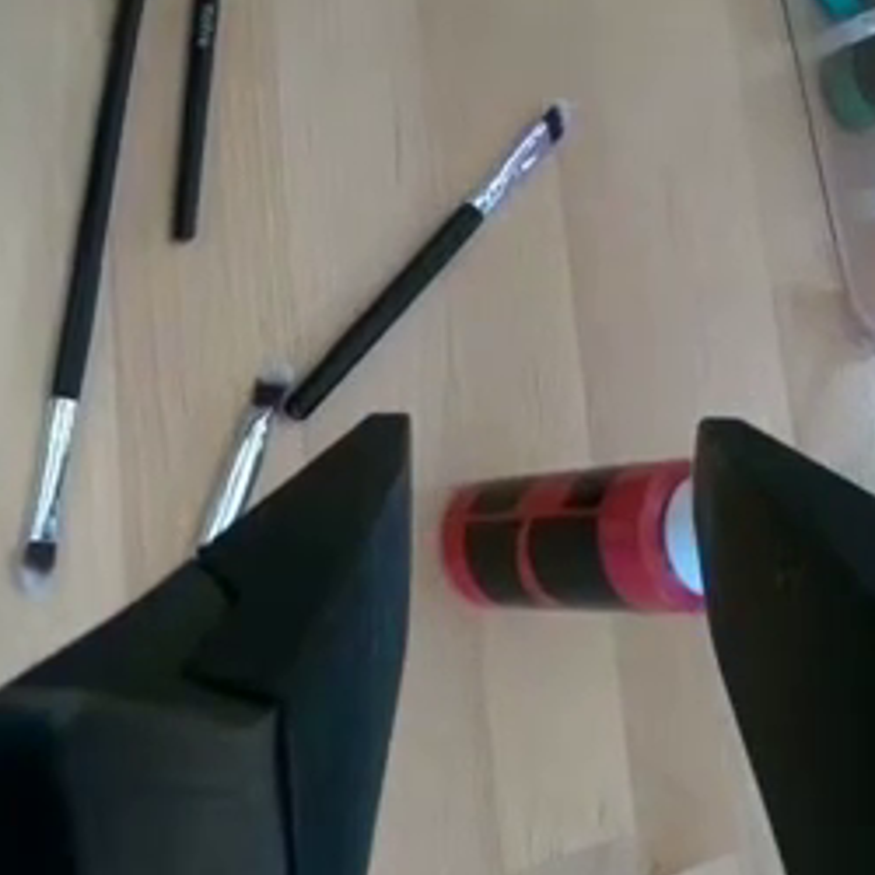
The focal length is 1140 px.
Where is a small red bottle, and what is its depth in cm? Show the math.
Position in the image: (568, 537)
Edge pixels: (563, 472), (574, 608)
Size in the image = sqrt((574 - 563)**2 + (608 - 472)**2) = 136 px
Actual size ~ 3.1 cm
Distance from the camera = focal length * actual size / size in the image = 1140 * 3.1 / 136 = 26.0 cm
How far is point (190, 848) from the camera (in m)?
0.045
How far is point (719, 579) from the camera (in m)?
0.098
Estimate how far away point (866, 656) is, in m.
0.072
